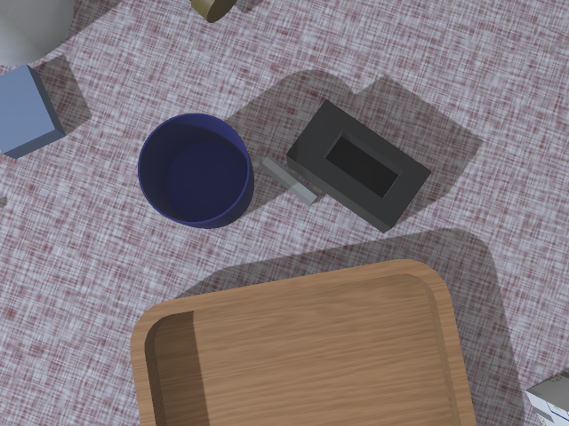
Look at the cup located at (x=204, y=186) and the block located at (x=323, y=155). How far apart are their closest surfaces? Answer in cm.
2.0
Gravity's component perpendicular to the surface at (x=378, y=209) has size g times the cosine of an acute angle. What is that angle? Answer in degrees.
0
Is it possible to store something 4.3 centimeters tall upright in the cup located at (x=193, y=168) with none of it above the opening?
yes
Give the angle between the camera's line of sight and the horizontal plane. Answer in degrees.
84
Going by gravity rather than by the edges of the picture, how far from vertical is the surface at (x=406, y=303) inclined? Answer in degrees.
90
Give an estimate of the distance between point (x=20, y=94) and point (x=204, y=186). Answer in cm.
12.3
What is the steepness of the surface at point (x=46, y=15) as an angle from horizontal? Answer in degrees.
87
